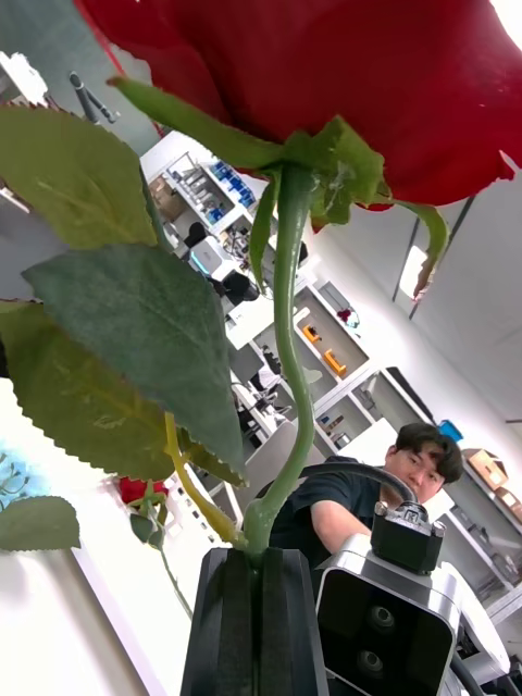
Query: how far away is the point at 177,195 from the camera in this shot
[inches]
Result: 273.9 in
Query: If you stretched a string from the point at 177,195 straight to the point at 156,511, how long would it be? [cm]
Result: 690.5 cm
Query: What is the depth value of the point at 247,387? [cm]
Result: 318.6 cm
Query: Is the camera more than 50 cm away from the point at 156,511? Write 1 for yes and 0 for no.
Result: 1
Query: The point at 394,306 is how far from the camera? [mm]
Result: 5918 mm
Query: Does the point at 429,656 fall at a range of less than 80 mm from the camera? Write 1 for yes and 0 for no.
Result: 0
